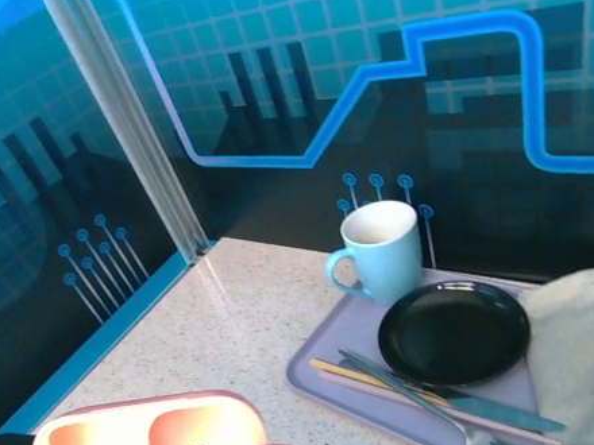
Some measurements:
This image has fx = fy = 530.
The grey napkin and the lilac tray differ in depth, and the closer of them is the grey napkin.
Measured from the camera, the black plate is 556 millimetres away.
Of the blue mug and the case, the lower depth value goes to the case.
